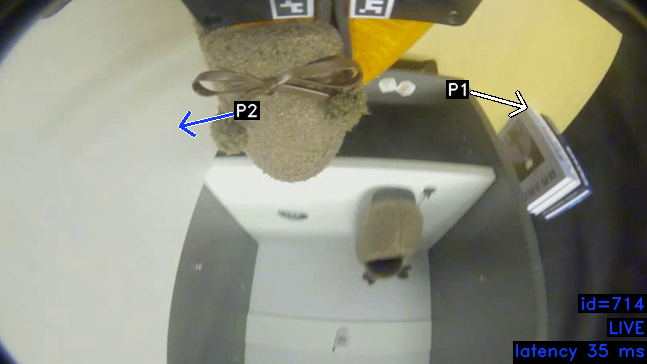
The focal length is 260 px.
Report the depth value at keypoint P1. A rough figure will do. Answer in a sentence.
Keypoint P1 sits about 18 in away.
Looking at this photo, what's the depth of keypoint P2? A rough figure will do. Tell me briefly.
Roughly 9 in from the viewpoint.
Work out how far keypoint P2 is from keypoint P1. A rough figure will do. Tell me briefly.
About 26 in.
